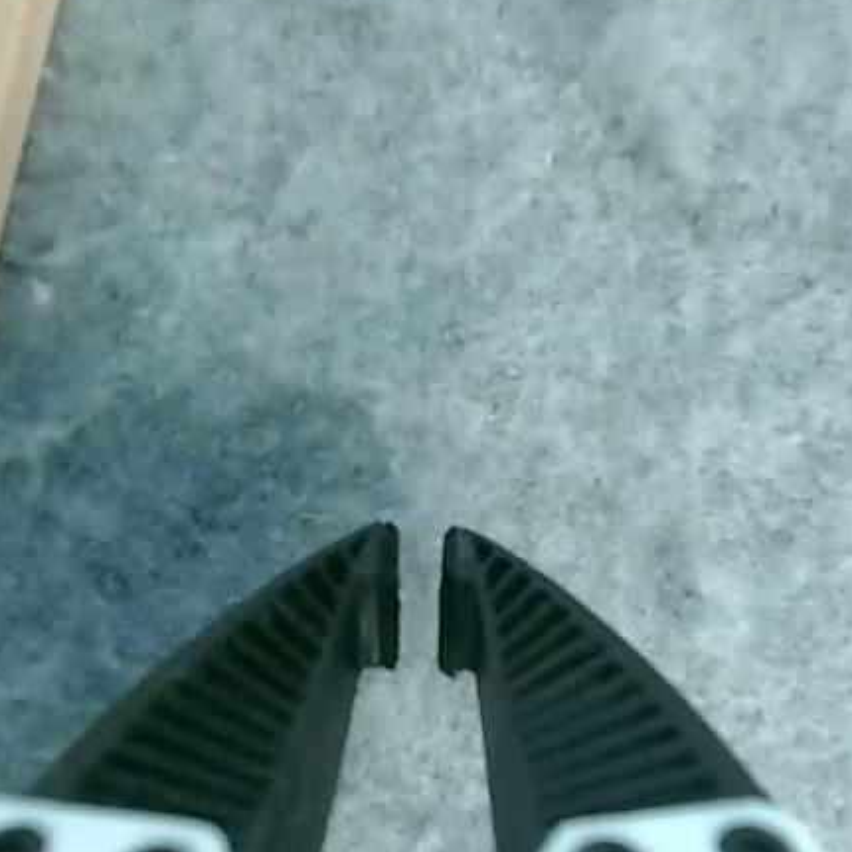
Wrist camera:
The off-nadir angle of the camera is 9 degrees.
